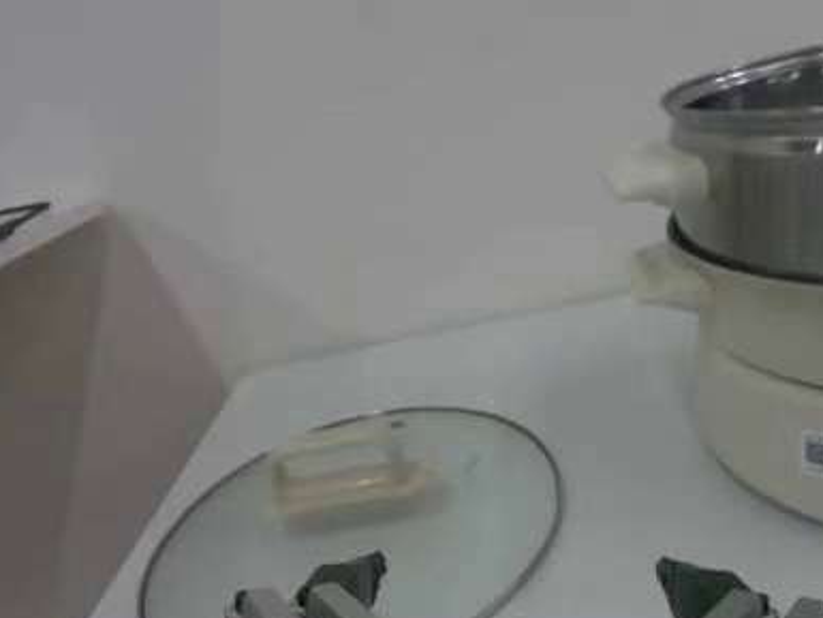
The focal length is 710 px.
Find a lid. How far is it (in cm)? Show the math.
Pixel: (424, 484)
Edges: (141, 588), (561, 488)
Apparent size = √((561 - 141)² + (588 - 488)²) = 432 px
Physical size ≈ 28.3 cm
Depth = focal length × physical size / apparent size = 710 × 28.3 / 432 = 46.5 cm
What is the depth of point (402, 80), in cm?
64.3
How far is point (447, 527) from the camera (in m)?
0.454
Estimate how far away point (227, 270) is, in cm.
72.7
